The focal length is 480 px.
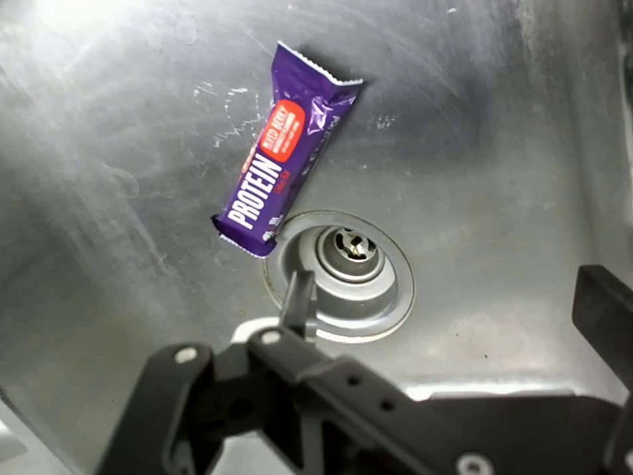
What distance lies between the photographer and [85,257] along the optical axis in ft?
1.257

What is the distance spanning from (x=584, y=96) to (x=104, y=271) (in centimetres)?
35.4

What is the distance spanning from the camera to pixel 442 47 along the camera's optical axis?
0.791ft

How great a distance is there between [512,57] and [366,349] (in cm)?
23.4

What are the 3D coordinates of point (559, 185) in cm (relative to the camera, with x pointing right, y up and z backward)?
(13.5, 2.9, -25.8)

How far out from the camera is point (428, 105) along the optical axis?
0.259 metres

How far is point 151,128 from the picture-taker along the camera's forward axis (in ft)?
1.068

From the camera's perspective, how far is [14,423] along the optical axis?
333mm

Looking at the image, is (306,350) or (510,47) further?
(510,47)

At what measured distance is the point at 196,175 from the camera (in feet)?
1.104

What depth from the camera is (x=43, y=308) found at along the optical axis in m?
0.350

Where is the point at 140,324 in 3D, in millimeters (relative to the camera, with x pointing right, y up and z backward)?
(-145, -73, -415)

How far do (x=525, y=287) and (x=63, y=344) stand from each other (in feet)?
1.054

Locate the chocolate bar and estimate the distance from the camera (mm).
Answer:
[287,148], 281 mm

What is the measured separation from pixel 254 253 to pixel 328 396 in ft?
0.821

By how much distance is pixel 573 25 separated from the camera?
0.216 m

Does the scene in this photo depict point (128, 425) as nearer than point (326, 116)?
Yes

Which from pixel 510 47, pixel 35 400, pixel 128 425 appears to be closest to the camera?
pixel 128 425
